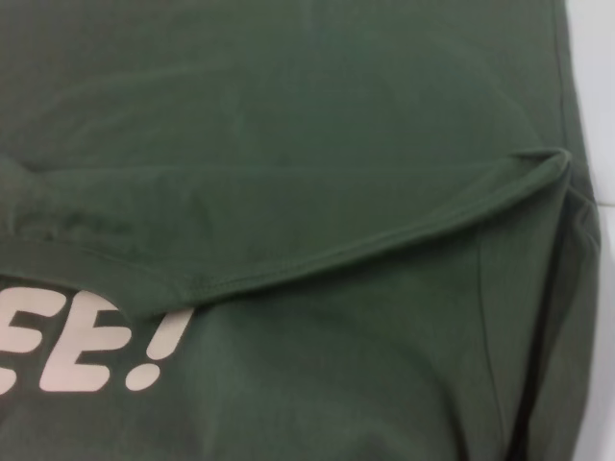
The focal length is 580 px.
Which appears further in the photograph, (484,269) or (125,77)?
(125,77)

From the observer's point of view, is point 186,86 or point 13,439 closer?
point 13,439

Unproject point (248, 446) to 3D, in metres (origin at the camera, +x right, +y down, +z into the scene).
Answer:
(-0.024, 0.079, 0.215)

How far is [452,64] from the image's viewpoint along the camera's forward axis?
0.364 metres

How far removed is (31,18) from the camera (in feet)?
1.506

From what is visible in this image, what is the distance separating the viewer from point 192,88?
37.4cm

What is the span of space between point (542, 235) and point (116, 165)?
0.227 meters

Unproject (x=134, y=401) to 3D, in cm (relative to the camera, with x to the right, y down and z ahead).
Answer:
(-7.1, 6.7, 23.1)

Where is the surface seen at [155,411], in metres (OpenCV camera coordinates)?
(-0.061, 0.070, 0.228)

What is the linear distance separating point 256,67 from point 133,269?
172 millimetres

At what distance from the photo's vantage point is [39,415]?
0.761 ft

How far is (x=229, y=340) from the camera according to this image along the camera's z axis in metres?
0.245

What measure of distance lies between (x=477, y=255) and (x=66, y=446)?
18.5 cm

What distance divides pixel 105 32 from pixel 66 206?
18.4 centimetres

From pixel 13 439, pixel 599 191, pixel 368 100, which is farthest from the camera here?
pixel 368 100

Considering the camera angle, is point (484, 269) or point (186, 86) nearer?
point (484, 269)

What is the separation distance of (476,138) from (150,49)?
237 millimetres

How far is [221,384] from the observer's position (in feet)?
0.760

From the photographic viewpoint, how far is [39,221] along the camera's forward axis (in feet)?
1.000

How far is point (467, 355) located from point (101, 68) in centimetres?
31.1

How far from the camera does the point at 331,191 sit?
0.980 feet

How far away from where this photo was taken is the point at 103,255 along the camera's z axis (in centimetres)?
28.4

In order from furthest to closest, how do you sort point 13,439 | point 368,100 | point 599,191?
point 368,100, point 599,191, point 13,439
